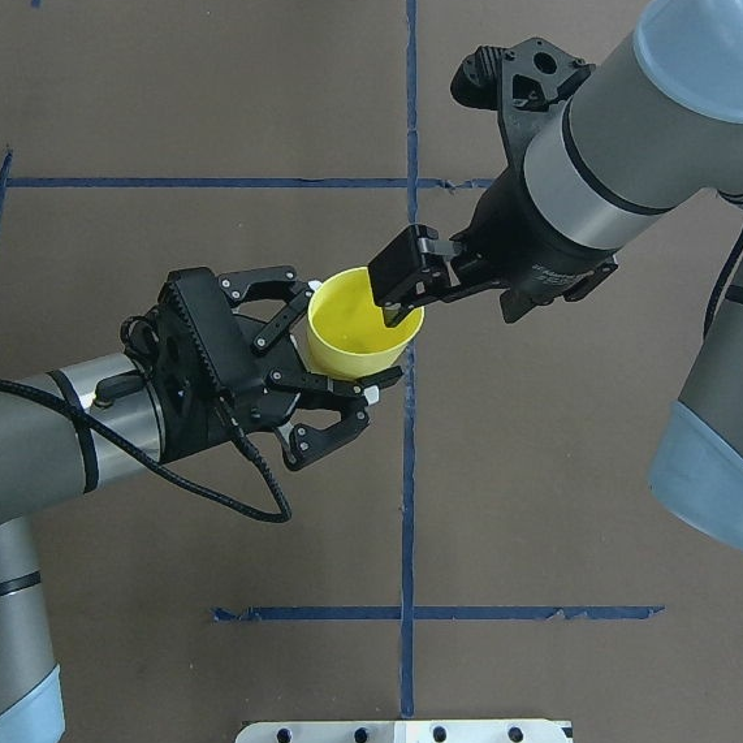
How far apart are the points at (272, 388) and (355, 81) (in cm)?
44.2
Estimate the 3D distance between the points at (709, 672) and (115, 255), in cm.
64.2
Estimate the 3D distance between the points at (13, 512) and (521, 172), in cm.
33.2
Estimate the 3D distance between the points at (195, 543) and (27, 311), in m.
0.275
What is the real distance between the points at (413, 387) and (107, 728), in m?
0.368
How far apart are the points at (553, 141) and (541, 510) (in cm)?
43.3
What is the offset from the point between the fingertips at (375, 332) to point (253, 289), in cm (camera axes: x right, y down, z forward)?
-8.2, -3.1, -3.7
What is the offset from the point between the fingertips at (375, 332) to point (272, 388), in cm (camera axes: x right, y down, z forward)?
-6.3, 3.4, -6.8
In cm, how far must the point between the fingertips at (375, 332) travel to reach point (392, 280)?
13.9
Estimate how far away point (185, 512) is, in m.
0.788
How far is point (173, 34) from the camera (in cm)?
95.8
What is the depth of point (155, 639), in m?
0.745
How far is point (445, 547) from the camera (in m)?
0.776
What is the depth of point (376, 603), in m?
0.761
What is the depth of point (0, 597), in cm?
55.8
